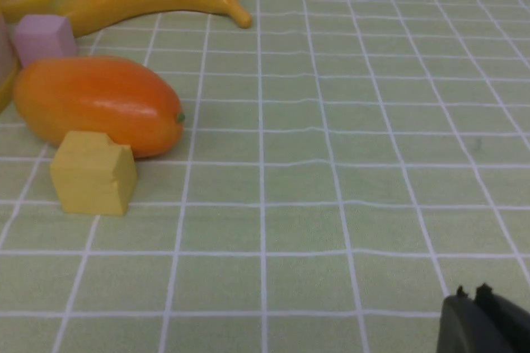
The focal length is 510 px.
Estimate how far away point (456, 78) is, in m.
0.435
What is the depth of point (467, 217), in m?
0.315
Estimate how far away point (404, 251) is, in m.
0.293
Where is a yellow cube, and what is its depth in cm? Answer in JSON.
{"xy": [94, 173], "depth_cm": 28.3}
